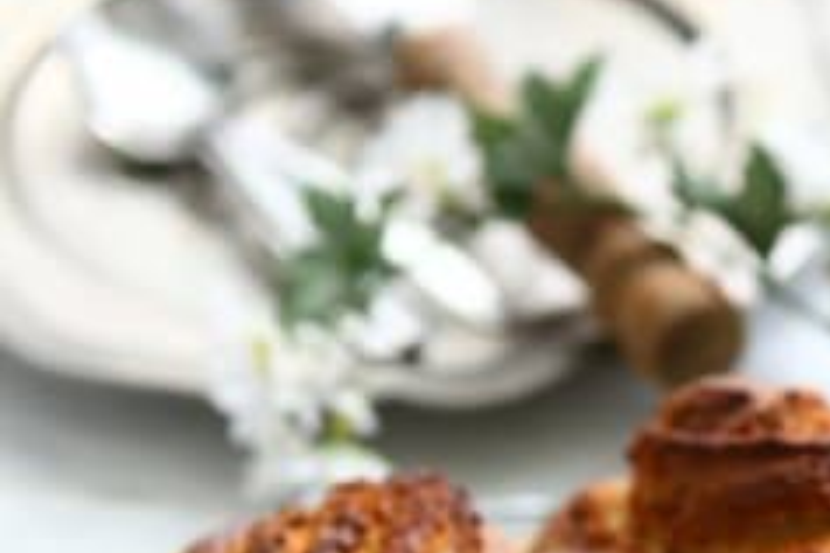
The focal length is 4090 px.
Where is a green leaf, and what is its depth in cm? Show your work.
Position in the image: (534, 138)
Edges: (499, 211), (590, 57)
Apparent span = √((590 - 499)² + (211 - 57)²) = 179 px
Real span ≈ 3.8 cm
Distance from the camera = focal length · real span / apparent span = 4090 · 3.8 / 179 = 86.8 cm
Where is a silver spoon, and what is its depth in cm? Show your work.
Position in the image: (250, 162)
Edges: (61, 47), (509, 320)
Apparent span = √((509 - 61)² + (320 - 47)²) = 525 px
Real span ≈ 11.4 cm
Distance from the camera = focal length · real span / apparent span = 4090 · 11.4 / 525 = 88.8 cm
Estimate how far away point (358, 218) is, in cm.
84.4
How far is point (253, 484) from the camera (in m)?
0.832
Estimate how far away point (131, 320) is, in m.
0.851
